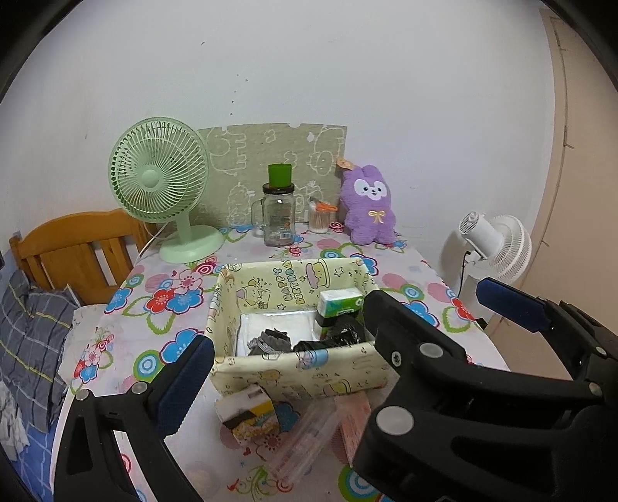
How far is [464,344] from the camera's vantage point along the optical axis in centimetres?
31.5

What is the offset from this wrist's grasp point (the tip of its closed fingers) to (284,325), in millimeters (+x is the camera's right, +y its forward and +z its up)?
(-37, 193, -43)

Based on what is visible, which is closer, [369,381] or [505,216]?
[369,381]

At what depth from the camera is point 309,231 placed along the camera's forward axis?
0.628m

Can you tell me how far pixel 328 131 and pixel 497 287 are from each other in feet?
1.891

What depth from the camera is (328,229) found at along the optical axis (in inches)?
24.95

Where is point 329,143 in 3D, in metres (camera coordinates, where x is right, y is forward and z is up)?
(0.047, 0.568, 0.335)

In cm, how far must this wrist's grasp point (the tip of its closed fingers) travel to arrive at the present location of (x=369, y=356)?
10.8

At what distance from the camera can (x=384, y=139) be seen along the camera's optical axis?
57.5 centimetres

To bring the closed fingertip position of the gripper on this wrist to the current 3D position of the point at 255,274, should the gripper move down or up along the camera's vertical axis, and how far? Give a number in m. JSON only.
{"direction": "up", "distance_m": 0.029}

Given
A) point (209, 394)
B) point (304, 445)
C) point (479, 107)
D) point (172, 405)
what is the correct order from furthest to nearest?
point (479, 107)
point (209, 394)
point (304, 445)
point (172, 405)

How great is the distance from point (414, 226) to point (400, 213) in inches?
3.15

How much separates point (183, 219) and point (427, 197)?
2.378 ft

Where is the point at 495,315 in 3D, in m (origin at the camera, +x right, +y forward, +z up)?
(1.121, 1.112, -0.277)

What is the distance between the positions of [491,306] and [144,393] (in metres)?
0.185

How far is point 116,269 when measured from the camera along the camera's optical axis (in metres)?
0.610

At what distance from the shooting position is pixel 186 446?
0.598 feet

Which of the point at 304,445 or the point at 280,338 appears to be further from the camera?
the point at 280,338

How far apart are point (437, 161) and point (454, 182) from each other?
111 mm

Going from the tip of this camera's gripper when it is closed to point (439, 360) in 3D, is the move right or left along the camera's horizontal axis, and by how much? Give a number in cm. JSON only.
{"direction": "right", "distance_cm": 3.6}

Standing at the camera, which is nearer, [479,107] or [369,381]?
[369,381]

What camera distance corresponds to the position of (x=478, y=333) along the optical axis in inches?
13.08

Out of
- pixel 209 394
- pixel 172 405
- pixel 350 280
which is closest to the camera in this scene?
pixel 172 405

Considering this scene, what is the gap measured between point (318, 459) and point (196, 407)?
15.3 cm

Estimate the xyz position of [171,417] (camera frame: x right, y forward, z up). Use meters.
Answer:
(-0.051, 0.063, -0.054)

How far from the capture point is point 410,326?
3.02 inches

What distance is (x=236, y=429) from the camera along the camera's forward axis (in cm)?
17.4
